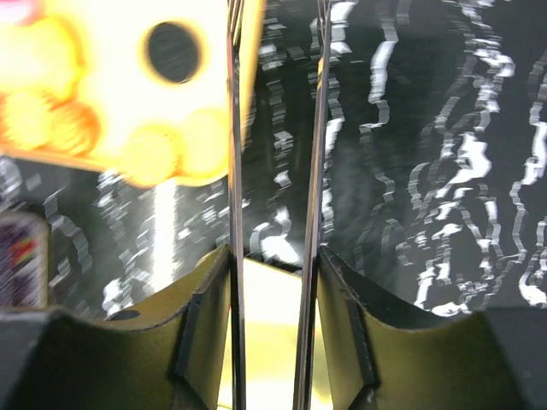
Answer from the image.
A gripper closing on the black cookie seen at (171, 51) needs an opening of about 0.046 m.
